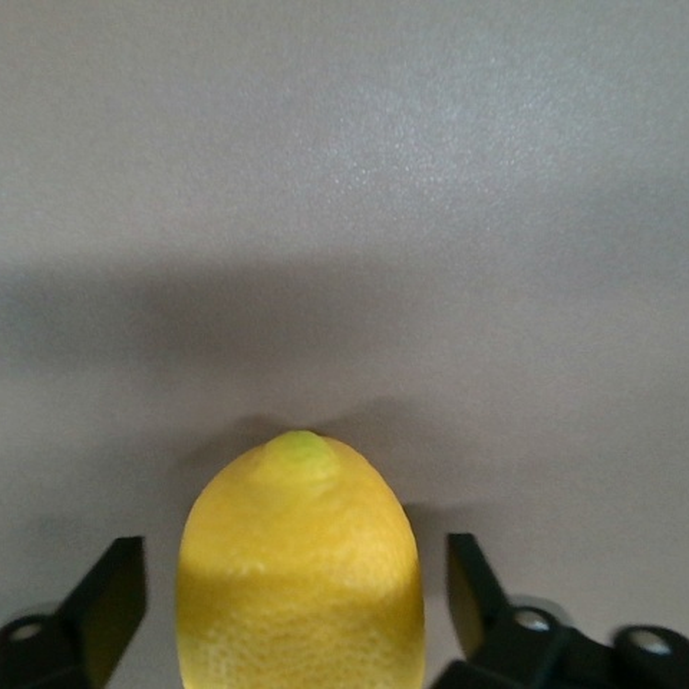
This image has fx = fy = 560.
Where does the lemon at column 297, row 577 sit laterally compared with the fingertips?
0.003 metres to the right or so.
I want to know how far the lemon at column 297, row 577 is from the camera.
The camera is 0.118 metres from the lemon at column 297, row 577.
